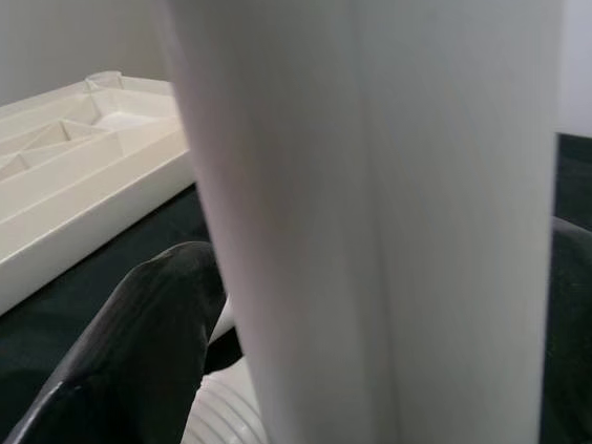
The depth of the point at (577,393) is 6cm.
Measured from the camera, the closer of the point at (561,378) and the point at (240,130) is the point at (240,130).
The z-distance from the camera to the point at (276,57) is 4cm.
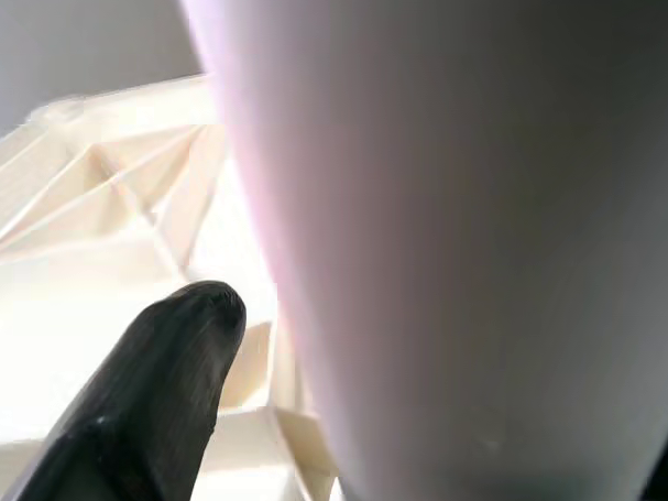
The depth of the point at (98,391) is 6cm.
Measured from the camera, the closer of the point at (297,19) and the point at (212,363) is the point at (297,19).
The z-distance from the camera to the point at (232,312) is 9cm.
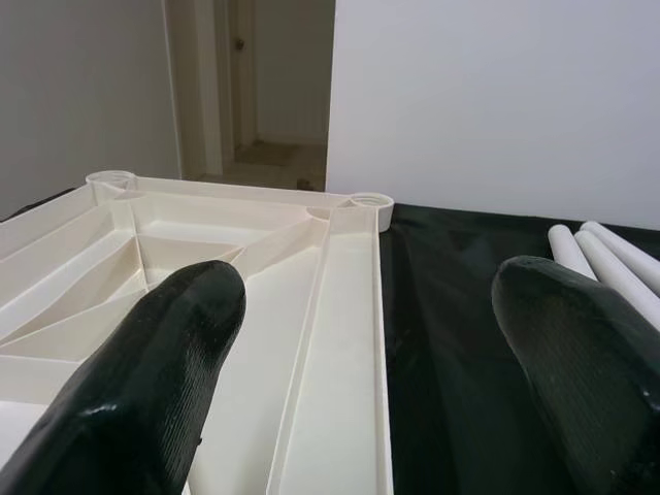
The depth of the point at (418,191) is 58cm.
Measured from the camera, the closer of the point at (305,328) and the point at (541,83) is the point at (305,328).
The z-distance from the camera to the point at (516,111) is 54cm.
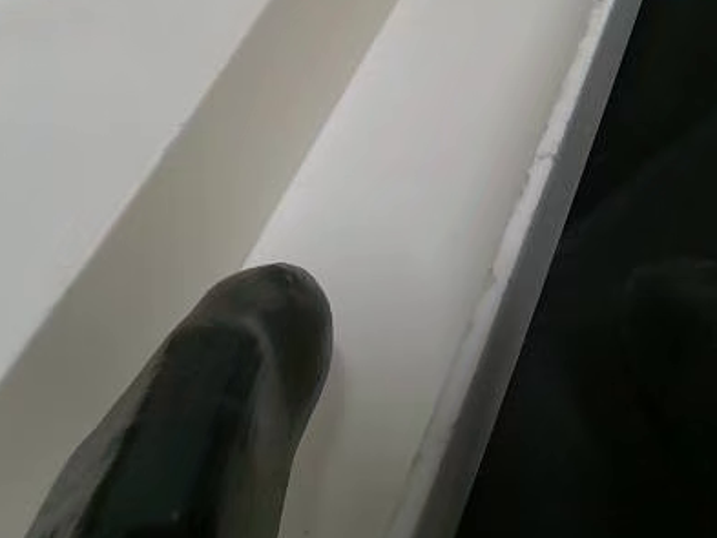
The depth of the point at (701,278) is 9cm.
Measured from the camera, the closer of the point at (666,416) and the point at (307,254) is the point at (666,416).
The z-distance from the camera to the point at (0,11) is 25cm.
